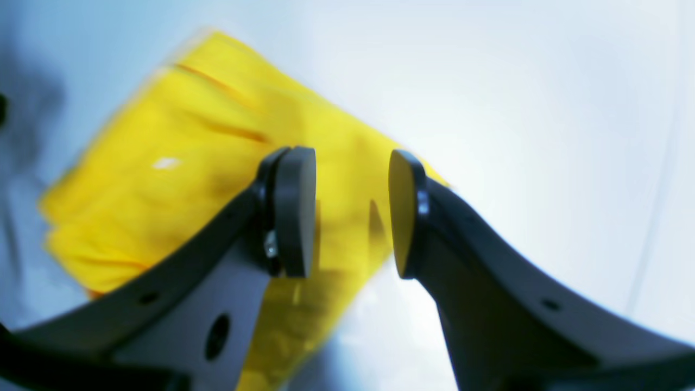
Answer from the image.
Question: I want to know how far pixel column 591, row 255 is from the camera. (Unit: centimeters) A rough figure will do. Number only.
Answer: 21

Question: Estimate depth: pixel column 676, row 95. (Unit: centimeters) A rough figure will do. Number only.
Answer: 21

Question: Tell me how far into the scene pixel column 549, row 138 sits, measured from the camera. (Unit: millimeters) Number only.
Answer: 212

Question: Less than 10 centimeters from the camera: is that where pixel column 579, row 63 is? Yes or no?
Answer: No.

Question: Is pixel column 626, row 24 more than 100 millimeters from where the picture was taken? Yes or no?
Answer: Yes.

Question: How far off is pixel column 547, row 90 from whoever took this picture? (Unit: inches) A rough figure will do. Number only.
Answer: 8

